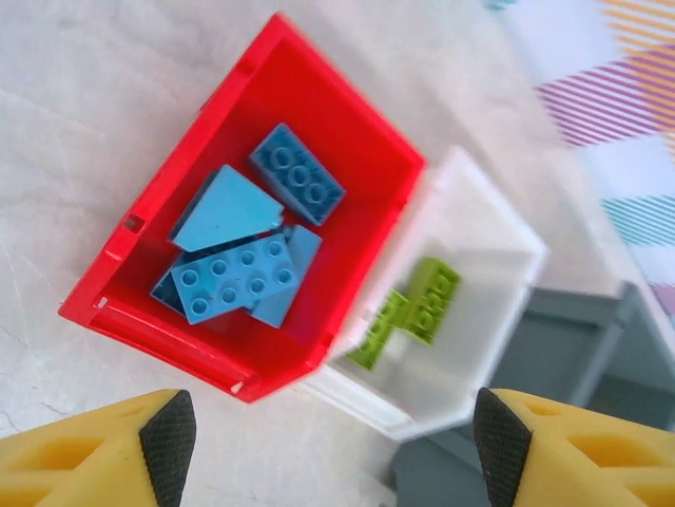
### Estimate how far from the lens the red bin at (364, 211) is. Measure in cm. Return JSON.
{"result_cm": 26.0}

### Estimate how far from the lens the white bin at (496, 263) is. Measure in cm. Return JSON.
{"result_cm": 32.8}

### Estimate how far from the lens the blue bricks at (234, 277) is. Measure in cm. Return JSON.
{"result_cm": 22.6}

